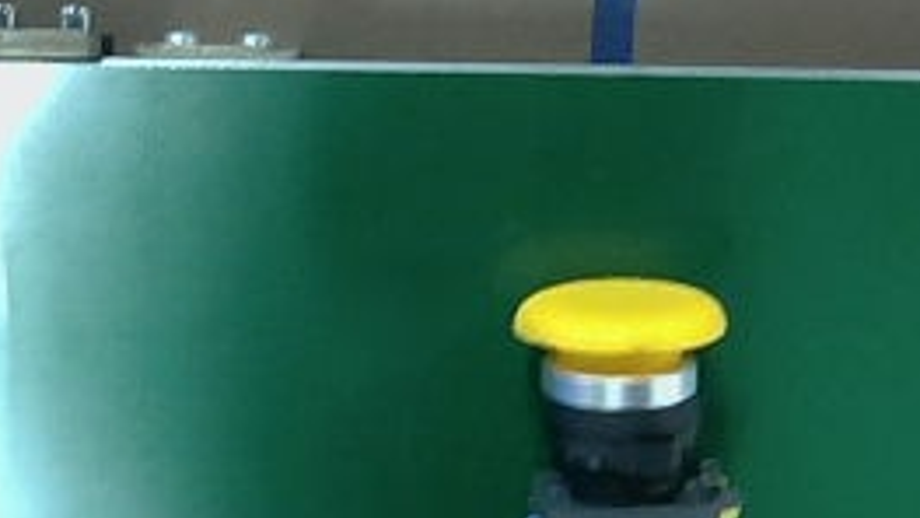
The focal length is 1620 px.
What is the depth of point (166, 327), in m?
0.33
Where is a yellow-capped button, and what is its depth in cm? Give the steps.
Pixel: (610, 327)
Edge pixels: (515, 325), (725, 325)
Size in pixels = 725 - 515 = 210 px
Actual size ≈ 4.1 cm
Distance from the camera = focal length · actual size / size in pixels = 1620 · 4.1 / 210 = 31.6 cm
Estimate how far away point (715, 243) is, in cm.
32.4
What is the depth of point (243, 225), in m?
0.32
